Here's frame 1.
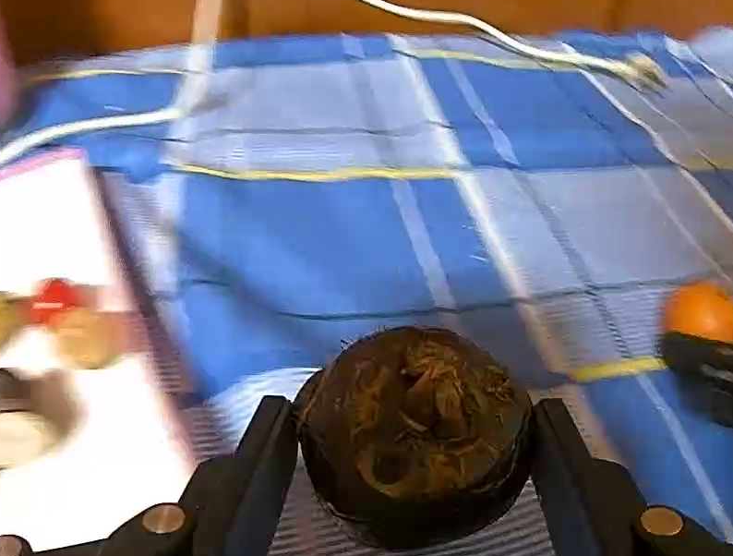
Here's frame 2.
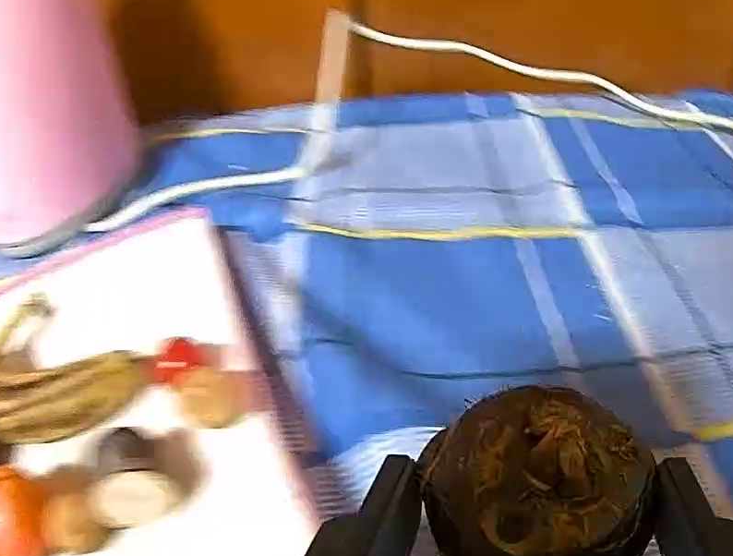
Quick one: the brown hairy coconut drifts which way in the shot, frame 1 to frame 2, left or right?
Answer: right
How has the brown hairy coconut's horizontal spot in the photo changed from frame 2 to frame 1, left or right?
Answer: left
